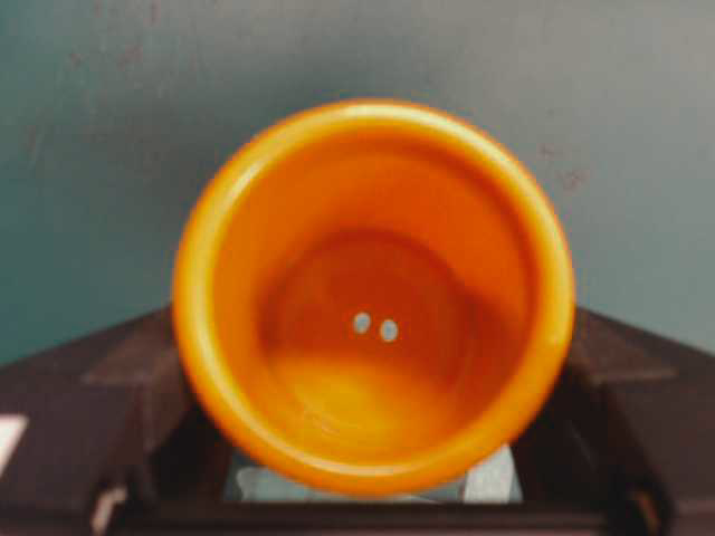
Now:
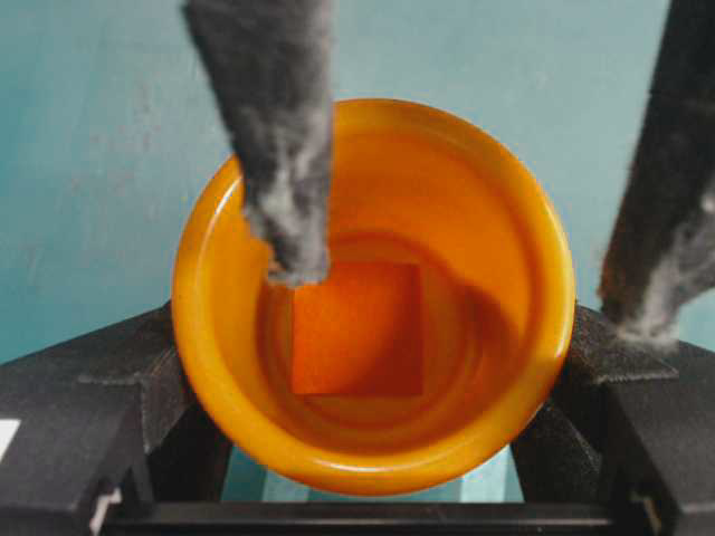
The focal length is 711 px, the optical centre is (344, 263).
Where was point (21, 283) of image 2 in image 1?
[32, 189]
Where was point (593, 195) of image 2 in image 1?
[643, 110]
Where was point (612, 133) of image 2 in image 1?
[669, 39]
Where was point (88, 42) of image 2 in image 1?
out of view
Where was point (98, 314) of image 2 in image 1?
[114, 225]
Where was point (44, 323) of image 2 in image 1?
[57, 232]
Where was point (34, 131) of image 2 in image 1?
[37, 18]
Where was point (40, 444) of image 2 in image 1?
moved
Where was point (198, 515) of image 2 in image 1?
on the gripper
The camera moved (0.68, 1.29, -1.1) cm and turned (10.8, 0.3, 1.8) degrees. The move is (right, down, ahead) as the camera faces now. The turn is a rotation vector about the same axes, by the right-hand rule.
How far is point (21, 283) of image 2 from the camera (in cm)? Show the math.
Same point in image 1: (32, 189)
Lens distortion: small
Without the rotation = (32, 189) rotated by (-10.8, -0.3, -1.8) degrees = (28, 333)
Parallax in y = 333 - 283 = 50 px
Pixels from centre = 333 - 263 = 70 px
Depth = (focal length * move down - pixels from centre * move ahead) / parallax = (711 * 1.29 - 70 * (-1.1)) / 50 = (917.19 - (-77)) / 50 = 994.19 / 50 = 19.9 cm
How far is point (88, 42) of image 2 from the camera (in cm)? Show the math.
Same point in image 1: out of view, so can't triangulate
Estimated depth: about 22.6 cm
